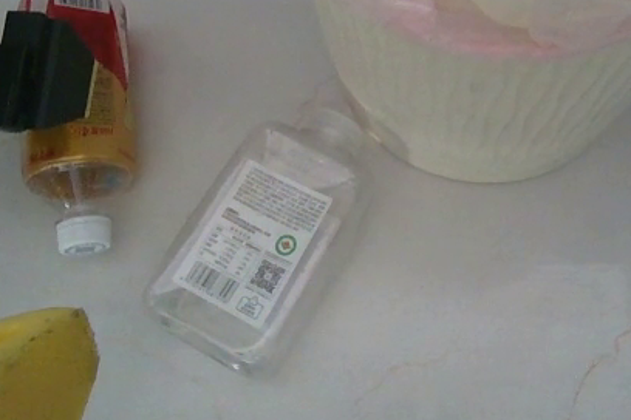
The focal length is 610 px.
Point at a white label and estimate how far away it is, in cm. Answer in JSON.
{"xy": [242, 260], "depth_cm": 35.0}
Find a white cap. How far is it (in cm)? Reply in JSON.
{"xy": [84, 233], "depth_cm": 38.0}
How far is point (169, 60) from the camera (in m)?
0.466
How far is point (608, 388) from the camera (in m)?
0.362
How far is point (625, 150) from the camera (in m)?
0.428
